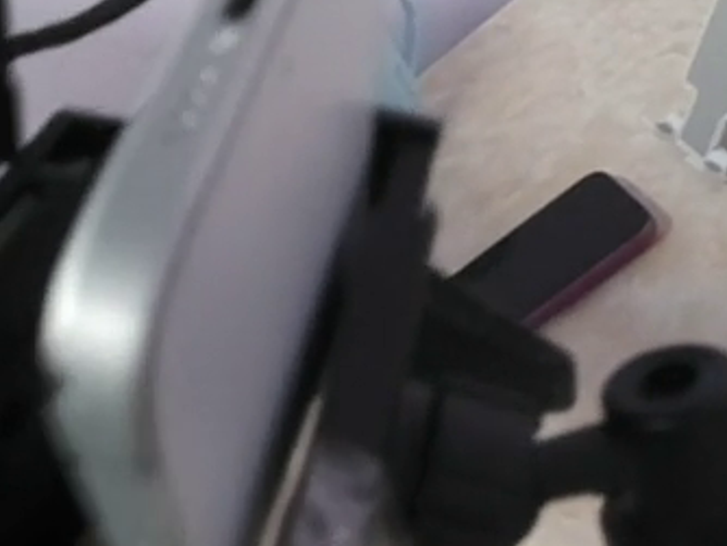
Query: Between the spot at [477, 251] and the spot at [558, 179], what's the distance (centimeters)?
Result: 6.3 cm or so.
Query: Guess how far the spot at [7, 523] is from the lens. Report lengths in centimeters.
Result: I'd estimate 15.5 cm.
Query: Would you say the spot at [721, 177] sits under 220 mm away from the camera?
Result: no
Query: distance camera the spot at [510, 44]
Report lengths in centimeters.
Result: Maybe 77.2 cm.
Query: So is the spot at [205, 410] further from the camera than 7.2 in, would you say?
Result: no
